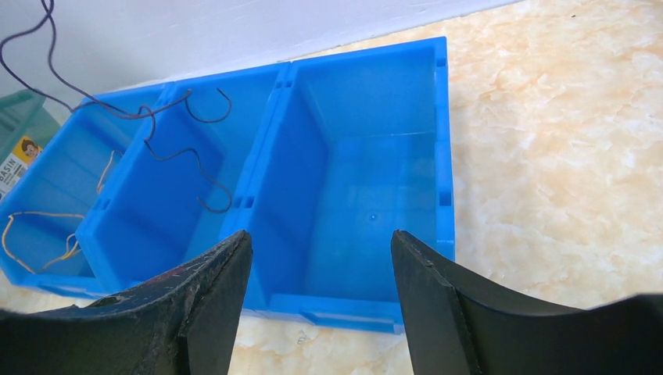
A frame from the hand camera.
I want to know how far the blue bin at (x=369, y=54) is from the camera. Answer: around 31.9 cm
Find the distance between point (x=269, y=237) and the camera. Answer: around 27.1 cm
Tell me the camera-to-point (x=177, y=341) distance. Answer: around 7.6 cm
